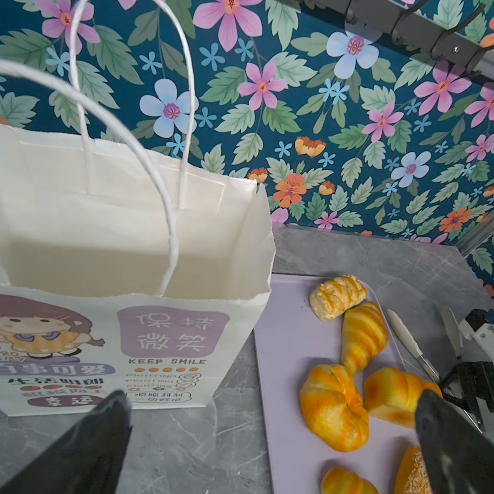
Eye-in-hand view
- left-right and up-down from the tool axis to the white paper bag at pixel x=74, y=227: 18.7cm left, 3.0cm down
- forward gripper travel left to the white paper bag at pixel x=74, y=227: 19.8cm
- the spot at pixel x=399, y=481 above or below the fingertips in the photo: below
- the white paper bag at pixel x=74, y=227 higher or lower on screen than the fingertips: higher
